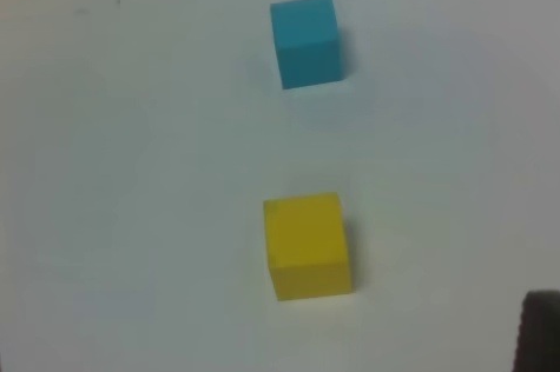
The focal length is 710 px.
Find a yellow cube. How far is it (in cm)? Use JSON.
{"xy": [307, 243], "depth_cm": 34.6}
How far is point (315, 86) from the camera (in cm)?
45.0
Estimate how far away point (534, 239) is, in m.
0.362
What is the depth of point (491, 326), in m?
0.338
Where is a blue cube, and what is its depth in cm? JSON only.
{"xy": [307, 31], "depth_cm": 42.6}
